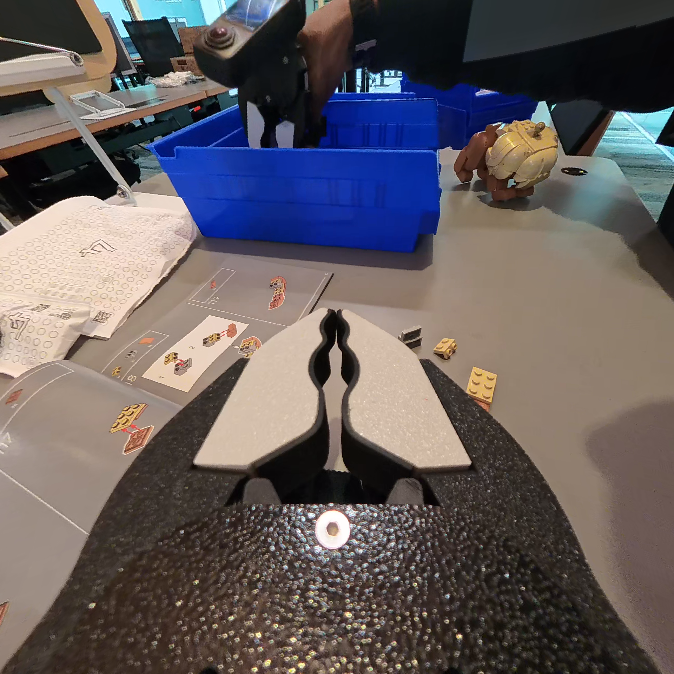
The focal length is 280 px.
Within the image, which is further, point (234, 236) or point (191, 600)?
point (234, 236)

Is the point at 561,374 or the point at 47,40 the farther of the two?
the point at 47,40

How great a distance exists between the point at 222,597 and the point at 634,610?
0.184m

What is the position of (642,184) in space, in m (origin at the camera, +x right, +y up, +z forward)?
(2.203, 1.099, 2.038)

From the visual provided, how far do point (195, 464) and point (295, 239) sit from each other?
30.7cm

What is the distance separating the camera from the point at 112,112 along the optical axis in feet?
4.582

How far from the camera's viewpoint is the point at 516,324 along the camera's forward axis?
0.773ft

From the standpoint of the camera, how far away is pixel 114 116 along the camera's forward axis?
1350 millimetres

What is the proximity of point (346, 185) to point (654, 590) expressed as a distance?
320 millimetres

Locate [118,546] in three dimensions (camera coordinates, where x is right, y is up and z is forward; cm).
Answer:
(-3.9, -3.7, 5.0)

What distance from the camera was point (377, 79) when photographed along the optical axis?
464.9cm

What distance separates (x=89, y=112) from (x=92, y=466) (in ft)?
6.653

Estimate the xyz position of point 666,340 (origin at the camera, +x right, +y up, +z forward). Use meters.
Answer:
(0.251, -0.003, 0.216)

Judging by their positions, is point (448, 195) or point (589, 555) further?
point (448, 195)

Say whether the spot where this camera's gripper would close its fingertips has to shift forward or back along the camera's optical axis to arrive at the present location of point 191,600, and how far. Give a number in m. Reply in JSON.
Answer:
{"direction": "back", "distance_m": 0.101}

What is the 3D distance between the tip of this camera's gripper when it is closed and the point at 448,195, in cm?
36.5

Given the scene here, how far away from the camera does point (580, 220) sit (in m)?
0.340

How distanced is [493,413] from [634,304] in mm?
183

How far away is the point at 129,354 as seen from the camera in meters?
0.222

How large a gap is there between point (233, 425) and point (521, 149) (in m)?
0.425

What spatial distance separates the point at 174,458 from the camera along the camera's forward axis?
64 mm

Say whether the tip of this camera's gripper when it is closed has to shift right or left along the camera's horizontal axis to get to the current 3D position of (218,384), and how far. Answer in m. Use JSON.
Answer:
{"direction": "left", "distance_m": 0.034}

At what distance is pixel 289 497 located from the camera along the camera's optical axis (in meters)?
0.152

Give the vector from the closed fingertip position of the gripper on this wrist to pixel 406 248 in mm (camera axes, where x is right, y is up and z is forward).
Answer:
(77, 85, 167)

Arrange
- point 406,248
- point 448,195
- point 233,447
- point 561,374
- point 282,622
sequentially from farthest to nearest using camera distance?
point 448,195 > point 406,248 > point 561,374 > point 233,447 > point 282,622

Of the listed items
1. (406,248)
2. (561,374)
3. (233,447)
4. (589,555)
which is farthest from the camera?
(406,248)

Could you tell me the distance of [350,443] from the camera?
69mm
